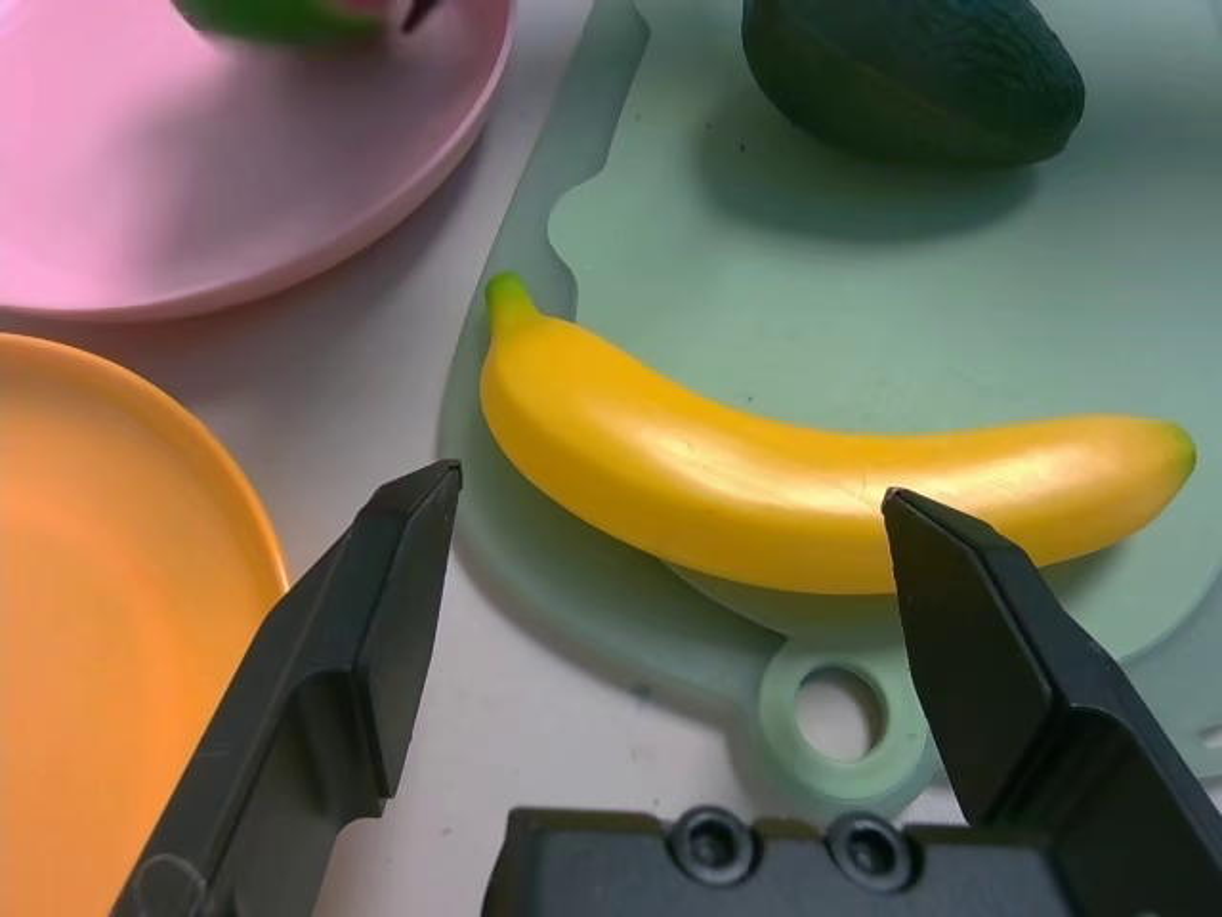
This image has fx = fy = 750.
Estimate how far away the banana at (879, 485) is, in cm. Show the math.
Actual size ≈ 13.4 cm
Opposite edges: (481, 397), (1122, 539)
Size in the image = √((1122 - 481)² + (539 - 397)²) = 657 px
Depth = focal length · actual size / size in the image = 750 · 13.4 / 657 = 15.3 cm
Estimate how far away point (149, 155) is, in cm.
22.7
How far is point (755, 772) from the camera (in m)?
0.156
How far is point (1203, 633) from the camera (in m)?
0.160
